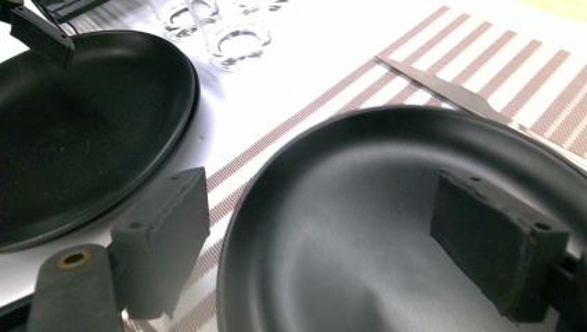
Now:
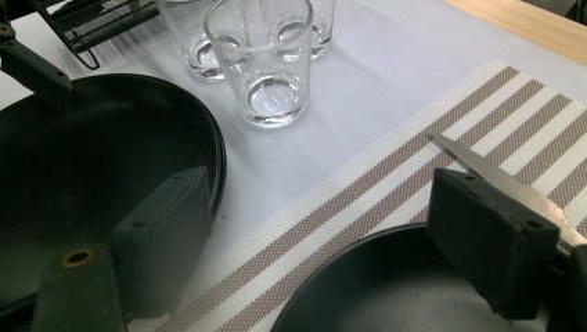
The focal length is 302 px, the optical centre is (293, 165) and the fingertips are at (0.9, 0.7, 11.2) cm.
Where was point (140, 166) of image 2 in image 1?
[124, 101]
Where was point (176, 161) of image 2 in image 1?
[156, 95]
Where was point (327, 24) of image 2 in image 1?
out of view
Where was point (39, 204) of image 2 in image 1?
[34, 137]
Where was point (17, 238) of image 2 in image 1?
[16, 164]
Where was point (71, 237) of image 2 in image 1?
[65, 157]
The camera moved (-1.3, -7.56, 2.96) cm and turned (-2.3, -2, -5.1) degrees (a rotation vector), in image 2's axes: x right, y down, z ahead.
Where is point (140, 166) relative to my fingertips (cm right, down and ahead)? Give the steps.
In image 1: (124, 101)
Lens distortion: small
Corrected for the turn = (124, 101) rotated by (2.3, 2, 5.1) degrees = (143, 75)
Parallax in y = 75 - 166 = -91 px
Pixels from centre = 75 - 165 = -90 px
Depth = (focal length · move down - pixels from centre · move ahead) / parallax = (302 · (-7.56) - (-90) · 2.96) / (-91) = (-2283.12 - (-266.4)) / (-91) = -2016.72 / (-91) = 22.2 cm
Right of the camera = (x - centre x) · depth / focal length = (140 - 293) · 22.2 / 302 = -11.2 cm
Down from the camera = (y - centre y) · depth / focal length = (166 - 165) · 22.2 / 302 = 0.1 cm
From the fingertips = (right, down, depth) - fingertips = (-11.2, 0.1, 22.2) - (0.9, 0.7, 11.2) = (-12.1, -0.6, 11.0) cm
Between the fingers? no
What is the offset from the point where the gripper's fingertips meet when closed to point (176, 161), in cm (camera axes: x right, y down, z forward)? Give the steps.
In image 1: (156, 95)
Lens distortion: small
Corrected for the turn = (156, 95) rotated by (2.3, 2, 5.1) degrees = (174, 72)
Parallax in y = 72 - 161 = -89 px
Pixels from centre = 72 - 165 = -93 px
Depth = (focal length · move down - pixels from centre · move ahead) / parallax = (302 · (-7.56) - (-93) · 2.96) / (-89) = (-2283.12 - (-275.28)) / (-89) = -2007.84 / (-89) = 22.6 cm
Right of the camera = (x - centre x) · depth / focal length = (176 - 293) · 22.6 / 302 = -8.8 cm
Down from the camera = (y - centre y) · depth / focal length = (161 - 165) · 22.6 / 302 = -0.3 cm
From the fingertips = (right, down, depth) - fingertips = (-8.8, -0.3, 22.6) - (0.9, 0.7, 11.2) = (-9.7, -1.0, 11.4) cm
Between the fingers? no
